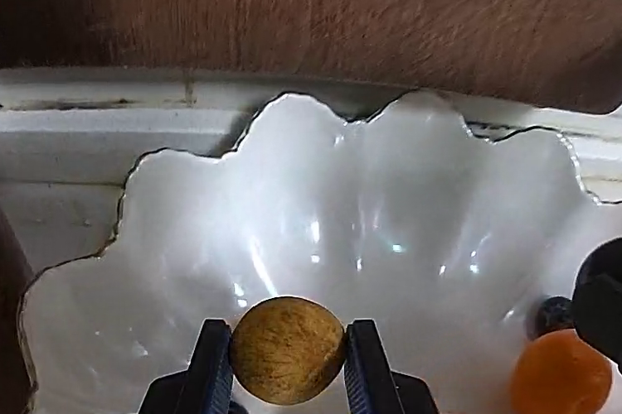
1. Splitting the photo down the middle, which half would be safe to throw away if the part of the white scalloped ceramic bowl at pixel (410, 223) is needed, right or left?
Left
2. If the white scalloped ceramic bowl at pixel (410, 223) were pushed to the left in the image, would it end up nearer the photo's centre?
Yes
